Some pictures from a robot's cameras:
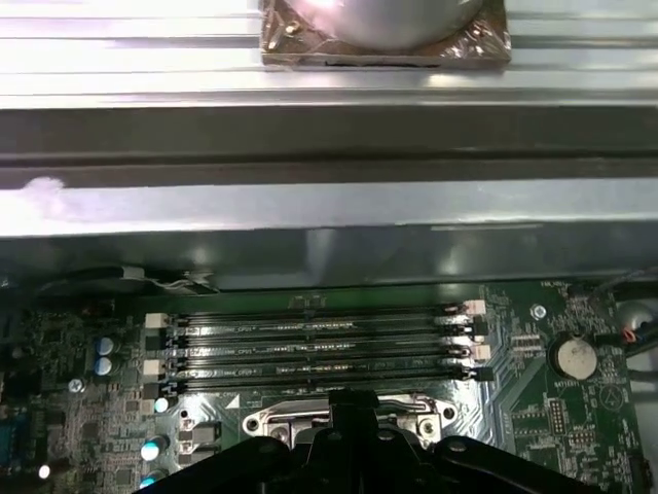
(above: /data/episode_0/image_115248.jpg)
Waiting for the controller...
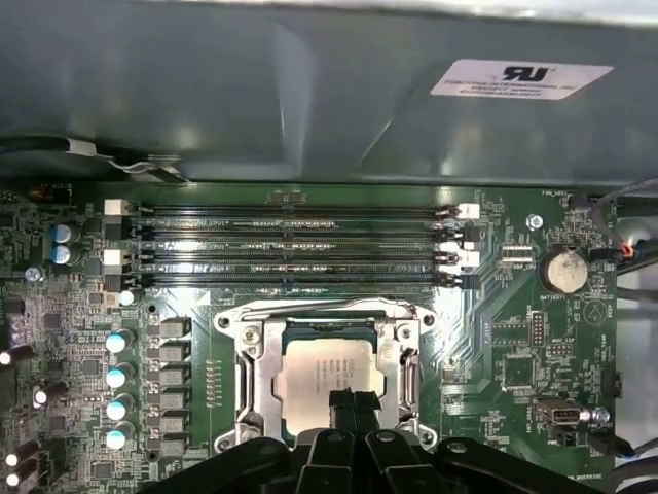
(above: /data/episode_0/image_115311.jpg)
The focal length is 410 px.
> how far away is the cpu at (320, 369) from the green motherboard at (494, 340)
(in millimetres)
86 mm
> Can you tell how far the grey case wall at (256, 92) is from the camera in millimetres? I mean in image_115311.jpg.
93 mm
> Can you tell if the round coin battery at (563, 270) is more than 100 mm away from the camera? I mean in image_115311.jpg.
yes
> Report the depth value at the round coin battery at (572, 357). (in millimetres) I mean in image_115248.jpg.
202 mm
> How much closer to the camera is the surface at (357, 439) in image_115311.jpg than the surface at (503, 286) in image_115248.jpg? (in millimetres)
95 mm
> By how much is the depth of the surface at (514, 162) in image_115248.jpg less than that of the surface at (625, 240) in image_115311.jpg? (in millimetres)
153 mm
